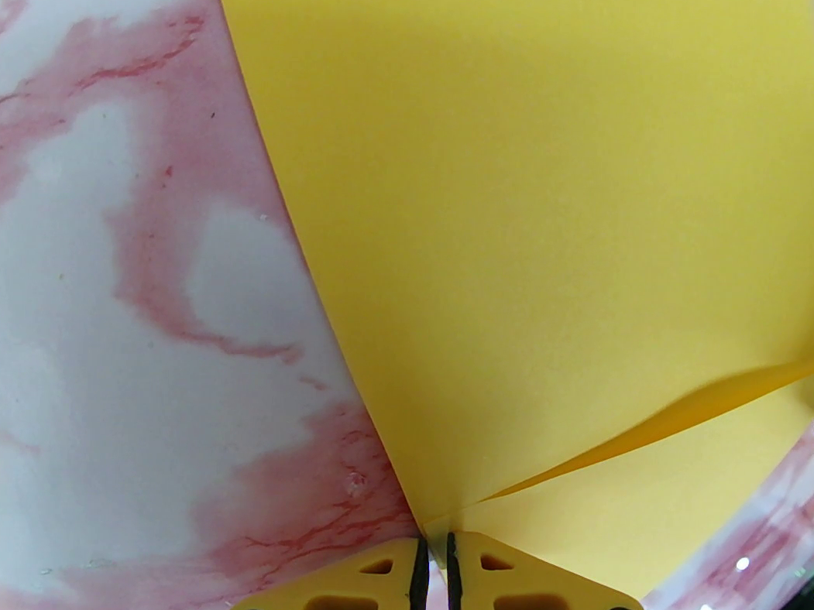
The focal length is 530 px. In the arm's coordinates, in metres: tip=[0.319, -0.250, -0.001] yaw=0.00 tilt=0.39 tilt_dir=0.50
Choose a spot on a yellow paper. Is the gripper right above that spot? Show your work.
Yellow paper: at (548, 125)
Spot straight below the gripper: (404, 535)
Error right in the image ≈ 0.018 m
Error up in the image ≈ 0.073 m
Image right, in the arm's axes = (cos(yaw), sin(yaw)) = (cos(0.00), sin(0.00)) = (1.000, 0.000)
Image up, in the arm's axes = (-sin(yaw), cos(yaw)) = (0.000, 1.000)
Move = error right · image right + error up · image up = 0.018 · (1.000, 0.000) + 0.073 · (0.000, 1.000) = (0.018, 0.073) m
Goal = tip + move = (0.319, -0.250) + (0.018, 0.073) = (0.337, -0.177) m
Length of the move = √(0.018² + 0.073²) = 0.075 m
Lined up (within 0.02 m)? 0.075 ≥ 0.02, so no
